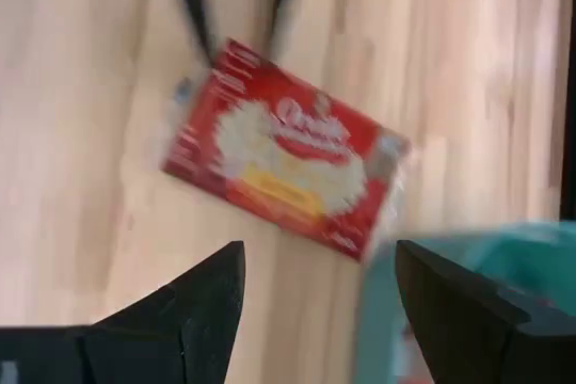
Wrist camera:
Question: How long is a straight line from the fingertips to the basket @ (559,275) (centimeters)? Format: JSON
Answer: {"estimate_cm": 25.2}

